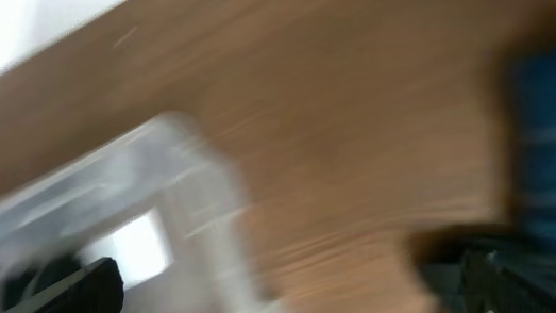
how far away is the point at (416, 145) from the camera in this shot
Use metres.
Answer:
0.365 m
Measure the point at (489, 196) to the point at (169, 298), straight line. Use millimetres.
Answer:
368 mm
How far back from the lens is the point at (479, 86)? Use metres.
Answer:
0.356 m
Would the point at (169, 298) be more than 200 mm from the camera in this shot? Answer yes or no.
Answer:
yes
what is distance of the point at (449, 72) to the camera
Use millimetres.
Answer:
366 mm
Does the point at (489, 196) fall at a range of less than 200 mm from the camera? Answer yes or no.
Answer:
no
